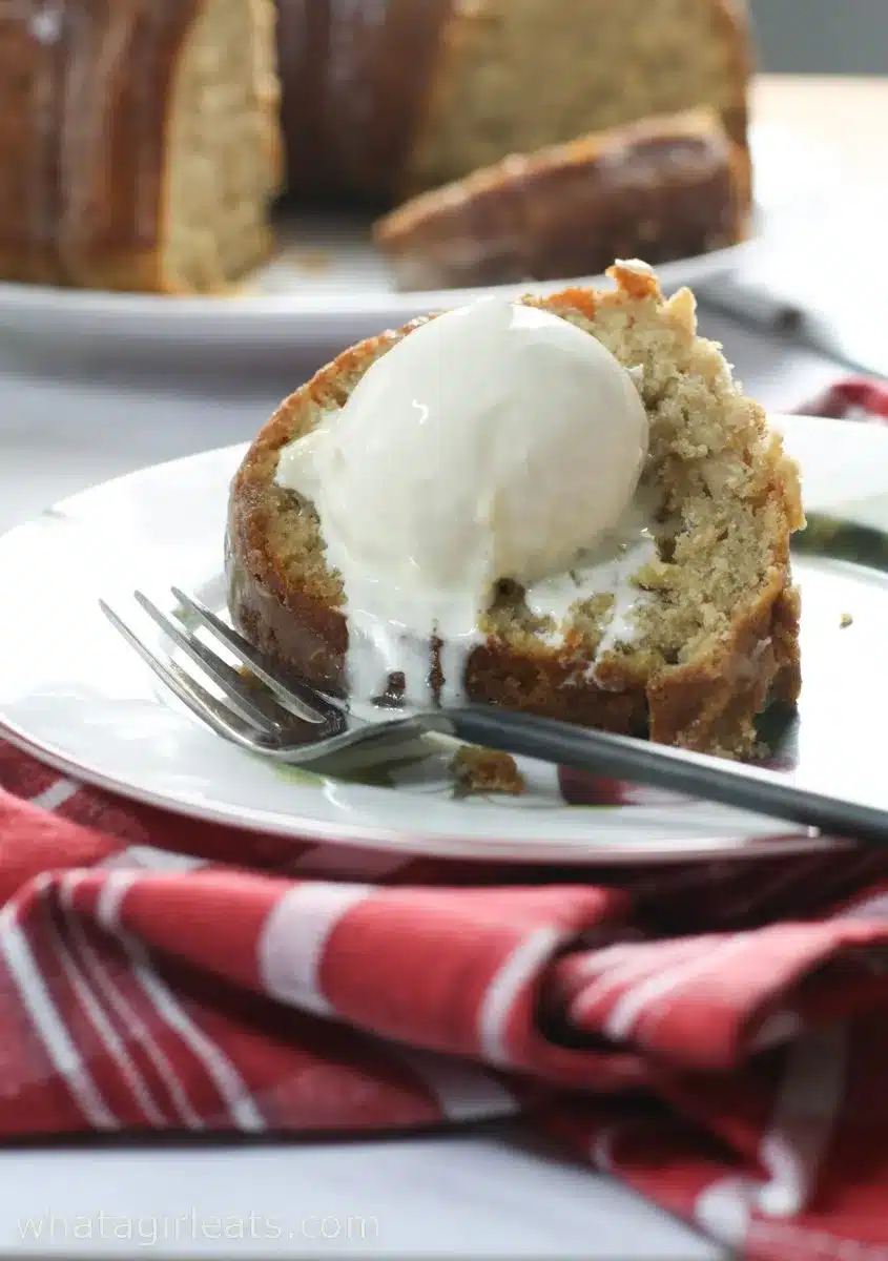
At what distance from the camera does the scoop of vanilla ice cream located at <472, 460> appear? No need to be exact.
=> Approx. 16 inches
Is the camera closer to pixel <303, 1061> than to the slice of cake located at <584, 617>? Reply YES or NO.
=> YES
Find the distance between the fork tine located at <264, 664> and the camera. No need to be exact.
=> Approx. 17 inches
